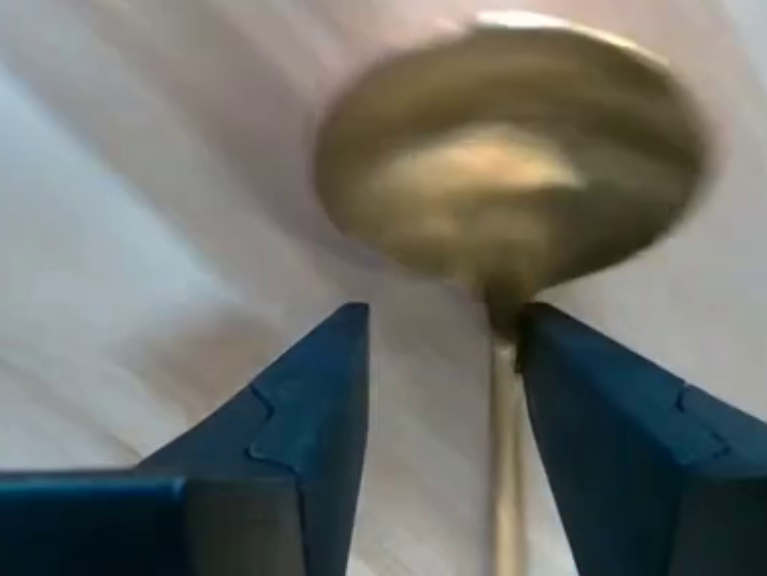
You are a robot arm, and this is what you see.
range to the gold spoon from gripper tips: 3.3 cm.
